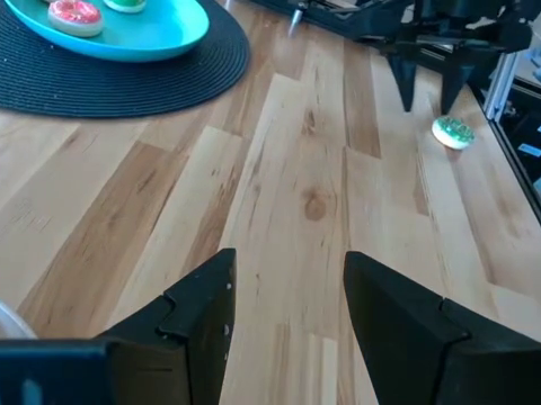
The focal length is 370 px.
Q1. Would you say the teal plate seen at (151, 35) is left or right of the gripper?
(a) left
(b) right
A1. (a)

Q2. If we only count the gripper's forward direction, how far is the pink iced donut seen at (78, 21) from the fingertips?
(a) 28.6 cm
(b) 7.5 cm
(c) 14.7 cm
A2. (a)

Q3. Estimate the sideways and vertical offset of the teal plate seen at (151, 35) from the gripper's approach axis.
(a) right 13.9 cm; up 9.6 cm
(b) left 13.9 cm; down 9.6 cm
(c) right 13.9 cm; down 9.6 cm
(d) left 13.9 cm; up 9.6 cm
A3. (d)

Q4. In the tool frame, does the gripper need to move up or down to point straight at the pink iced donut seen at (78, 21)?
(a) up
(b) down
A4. (a)

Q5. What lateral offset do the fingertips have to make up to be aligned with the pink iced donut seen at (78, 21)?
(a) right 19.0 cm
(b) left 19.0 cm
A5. (b)

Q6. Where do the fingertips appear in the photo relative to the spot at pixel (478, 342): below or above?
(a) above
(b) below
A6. (a)

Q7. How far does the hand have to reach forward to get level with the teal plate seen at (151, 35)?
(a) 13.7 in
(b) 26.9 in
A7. (a)

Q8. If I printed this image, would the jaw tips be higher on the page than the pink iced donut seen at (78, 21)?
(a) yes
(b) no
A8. (b)

